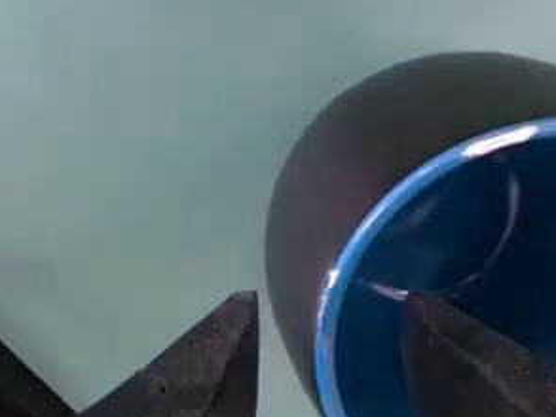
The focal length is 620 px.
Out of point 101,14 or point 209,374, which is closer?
point 209,374

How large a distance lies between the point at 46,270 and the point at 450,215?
14.9 centimetres

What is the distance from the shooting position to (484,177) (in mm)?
184

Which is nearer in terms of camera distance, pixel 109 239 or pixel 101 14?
pixel 101 14

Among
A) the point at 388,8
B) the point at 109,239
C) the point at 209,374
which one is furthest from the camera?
the point at 109,239

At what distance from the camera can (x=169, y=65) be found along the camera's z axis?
208mm

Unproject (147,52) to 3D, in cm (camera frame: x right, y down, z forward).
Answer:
(-4.4, -5.3, 20.7)

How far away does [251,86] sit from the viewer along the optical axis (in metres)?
0.210

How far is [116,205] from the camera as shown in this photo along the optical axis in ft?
0.736

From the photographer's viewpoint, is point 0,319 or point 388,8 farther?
point 0,319

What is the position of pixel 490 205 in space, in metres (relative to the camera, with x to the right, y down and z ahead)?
(0.065, -0.001, 0.187)

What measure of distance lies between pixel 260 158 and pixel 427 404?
0.137 meters

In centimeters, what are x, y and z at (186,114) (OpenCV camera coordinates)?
(-3.2, -3.3, 21.3)

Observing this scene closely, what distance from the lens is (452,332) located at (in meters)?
0.087

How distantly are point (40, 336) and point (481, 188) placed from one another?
17.4cm

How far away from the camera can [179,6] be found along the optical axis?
0.663ft

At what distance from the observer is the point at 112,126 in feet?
0.706

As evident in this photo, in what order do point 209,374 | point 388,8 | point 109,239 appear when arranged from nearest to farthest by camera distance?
point 209,374, point 388,8, point 109,239

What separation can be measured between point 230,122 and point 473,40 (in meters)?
0.086

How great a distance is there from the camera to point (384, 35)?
0.667ft

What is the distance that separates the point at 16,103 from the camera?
213 millimetres

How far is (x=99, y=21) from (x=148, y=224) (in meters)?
0.073

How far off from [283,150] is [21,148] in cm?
9.3
